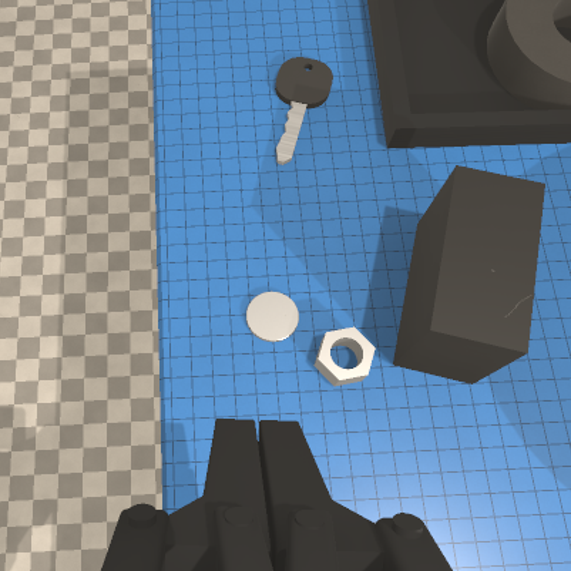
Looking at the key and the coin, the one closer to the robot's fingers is the coin.
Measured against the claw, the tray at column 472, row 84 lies right.
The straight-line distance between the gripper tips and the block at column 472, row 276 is eleven centimetres.
